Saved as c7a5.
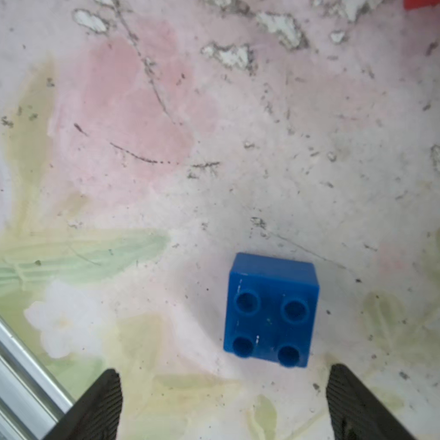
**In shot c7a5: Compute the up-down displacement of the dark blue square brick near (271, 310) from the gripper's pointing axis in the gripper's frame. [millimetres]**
The up/down move of the end effector in its own frame that lines it up with the dark blue square brick near (271, 310) is 15 millimeters up.

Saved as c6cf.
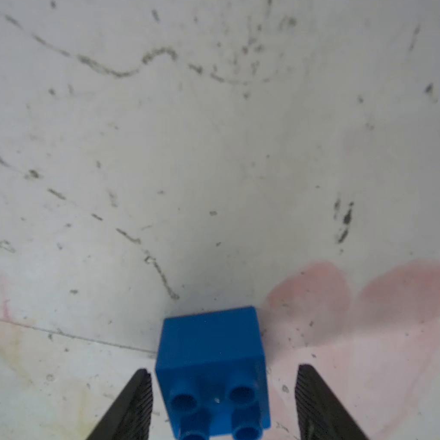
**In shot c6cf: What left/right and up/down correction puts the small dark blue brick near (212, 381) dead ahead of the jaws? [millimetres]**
The in-plane displacement between the gripper axis and the small dark blue brick near (212, 381) amounts to 3 millimeters left and 8 millimeters up.

